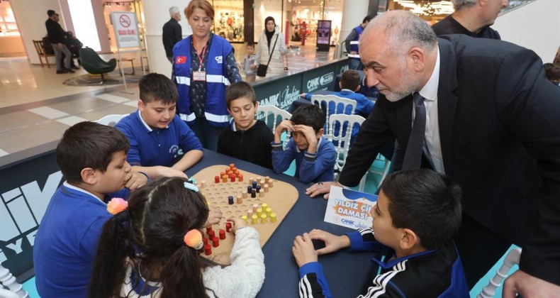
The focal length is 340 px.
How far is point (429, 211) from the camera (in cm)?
105.3
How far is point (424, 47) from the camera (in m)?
1.166
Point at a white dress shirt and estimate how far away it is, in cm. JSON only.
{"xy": [432, 118], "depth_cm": 129.0}
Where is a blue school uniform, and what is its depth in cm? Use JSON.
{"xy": [156, 140], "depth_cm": 172.8}
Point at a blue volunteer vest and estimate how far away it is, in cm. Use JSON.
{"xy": [212, 81], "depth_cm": 221.5}
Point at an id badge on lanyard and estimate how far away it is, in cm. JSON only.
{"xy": [200, 72], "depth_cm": 220.8}
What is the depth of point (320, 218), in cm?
135.2
